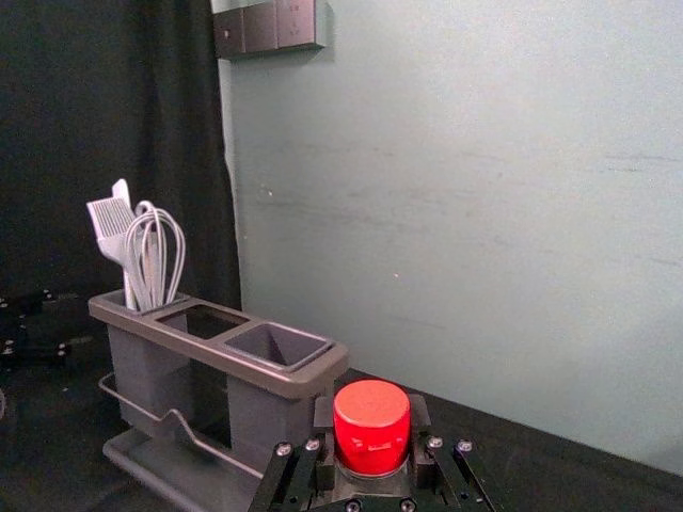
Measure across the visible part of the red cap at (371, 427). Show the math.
Real size: about 3.0 cm
Opposite edges: (371, 380), (371, 475)
Apparent size = 475 - 380 = 95 px
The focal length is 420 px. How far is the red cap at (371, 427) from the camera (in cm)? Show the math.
Distance from the camera = focal length * real size / apparent size = 420 * 3.0 / 95 = 13.3 cm
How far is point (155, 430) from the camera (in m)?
0.362
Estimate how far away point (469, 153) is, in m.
0.708
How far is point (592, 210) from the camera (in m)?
0.633
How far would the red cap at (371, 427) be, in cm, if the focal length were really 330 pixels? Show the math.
Distance from the camera = focal length * real size / apparent size = 330 * 3.0 / 95 = 10.4 cm
